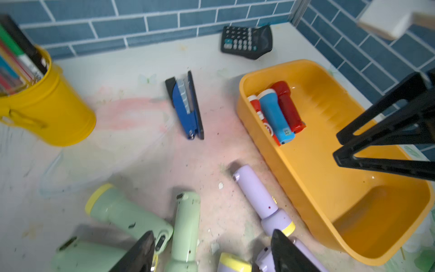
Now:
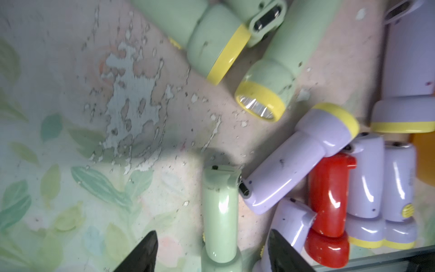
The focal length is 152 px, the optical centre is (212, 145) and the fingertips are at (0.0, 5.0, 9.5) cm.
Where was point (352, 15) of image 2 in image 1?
[216, 188]
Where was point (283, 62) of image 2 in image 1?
[179, 259]
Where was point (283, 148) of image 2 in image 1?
out of view
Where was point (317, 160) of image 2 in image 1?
out of view
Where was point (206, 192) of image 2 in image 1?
out of view
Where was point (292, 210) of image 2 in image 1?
out of view
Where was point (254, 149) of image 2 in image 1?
out of view
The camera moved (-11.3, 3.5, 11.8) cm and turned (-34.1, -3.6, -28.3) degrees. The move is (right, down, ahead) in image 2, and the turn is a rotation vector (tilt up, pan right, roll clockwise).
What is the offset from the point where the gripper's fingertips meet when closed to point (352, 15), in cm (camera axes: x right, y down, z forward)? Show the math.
Same point in image 1: (216, 188)
Lens distortion: small
With the camera's turn undone = (216, 188) rotated by (34.1, 3.6, 28.3) degrees = (227, 98)
Shift in x = 227 − 352 = -125 px
Pixels from centre = 227 − 212 = 15 px
Depth = (focal length × move right − pixels from centre × move ahead) / shift = (152 × (-11.3) − 15 × 11.8) / (-125) = (-1717.6 − 177) / (-125) = -1894.6 / (-125) = 15.2 cm
Right of the camera ≈ 13.9 cm
Down from the camera ≈ -12.1 cm
From the fingertips = (right, down, depth) − fingertips = (13.9, -12.1, 15.2) − (0.0, 5.0, 9.5) = (13.9, -17.1, 5.7) cm
Between the fingers? no
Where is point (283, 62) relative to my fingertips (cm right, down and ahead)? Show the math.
Same point in image 1: (179, 259)
Lens distortion: small
With the camera's turn undone = (179, 259) rotated by (34.1, 3.6, 28.3) degrees = (173, 134)
Shift in x = 173 − 283 = -110 px
Pixels from centre = 173 − 212 = -39 px
Depth = (focal length × move right − pixels from centre × move ahead) / shift = (152 × (-11.3) − (-39) × 11.8) / (-110) = (-1717.6 − (-460.2)) / (-110) = -1257.4 / (-110) = 11.4 cm
Right of the camera ≈ 5.3 cm
Down from the camera ≈ -5.8 cm
From the fingertips = (right, down, depth) − fingertips = (5.3, -5.8, 11.4) − (0.0, 5.0, 9.5) = (5.3, -10.8, 1.9) cm
Between the fingers? no
